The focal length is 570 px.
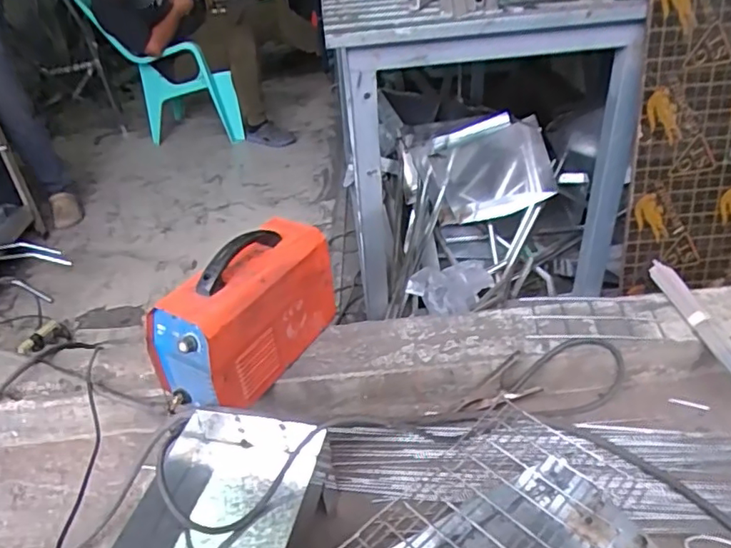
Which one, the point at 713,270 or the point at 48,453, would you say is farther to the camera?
the point at 713,270

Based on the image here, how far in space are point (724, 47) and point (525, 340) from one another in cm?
63.8

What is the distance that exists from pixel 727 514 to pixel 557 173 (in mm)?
1198

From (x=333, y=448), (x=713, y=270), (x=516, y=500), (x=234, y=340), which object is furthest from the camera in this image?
(x=713, y=270)

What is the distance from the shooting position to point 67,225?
2261mm

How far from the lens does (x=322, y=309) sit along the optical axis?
107.0 cm

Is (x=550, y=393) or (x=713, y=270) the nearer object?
(x=550, y=393)

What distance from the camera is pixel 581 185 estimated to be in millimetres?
1810

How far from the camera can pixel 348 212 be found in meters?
2.239

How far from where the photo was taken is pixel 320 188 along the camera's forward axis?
246.5 cm

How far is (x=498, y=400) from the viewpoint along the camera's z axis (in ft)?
3.329

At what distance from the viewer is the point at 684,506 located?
2.819 ft

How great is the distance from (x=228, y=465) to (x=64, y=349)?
43.7 cm

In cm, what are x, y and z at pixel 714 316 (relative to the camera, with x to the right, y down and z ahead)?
(65.1, 7.9, 106.4)

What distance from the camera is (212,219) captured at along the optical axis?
2.322 m

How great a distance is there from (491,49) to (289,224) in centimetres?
50.3

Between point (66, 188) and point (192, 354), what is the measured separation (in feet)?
6.229

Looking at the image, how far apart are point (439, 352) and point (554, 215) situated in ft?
3.988

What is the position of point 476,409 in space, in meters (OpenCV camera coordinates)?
(0.199, 0.244, 1.014)

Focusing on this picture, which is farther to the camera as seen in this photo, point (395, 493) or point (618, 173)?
point (618, 173)

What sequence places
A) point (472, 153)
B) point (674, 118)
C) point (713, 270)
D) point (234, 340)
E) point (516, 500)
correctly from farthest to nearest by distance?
point (472, 153)
point (713, 270)
point (674, 118)
point (234, 340)
point (516, 500)

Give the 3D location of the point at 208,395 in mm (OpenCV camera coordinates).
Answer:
(-254, 197, 907)

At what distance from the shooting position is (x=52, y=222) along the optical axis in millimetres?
2219
